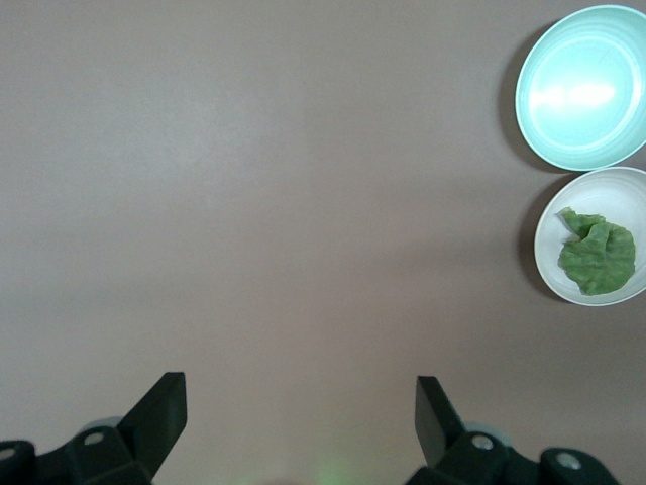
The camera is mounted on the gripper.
Q: I want to know how far point [506, 328] is from the camera.
A: 23.7 inches.
Q: Give the depth of the lettuce at pixel [598, 259] relative to the camera.
A: 21.8 inches.
Q: If I'm looking through this camera, how far away is point [262, 149]?
A: 21.4 inches.
Q: How far is the beige plate at pixel [606, 193] located from point [272, 258]?
A: 19.1 inches.
Q: Give me the depth of point [321, 189].
A: 21.9 inches.
Q: For this image, determine the depth of the beige plate at pixel [606, 193].
A: 21.5 inches.
Q: Looking at this photo, what's the depth of point [532, 64]?
A: 19.7 inches.
Q: From the camera, how far is point [441, 133]?
A: 21.1 inches.
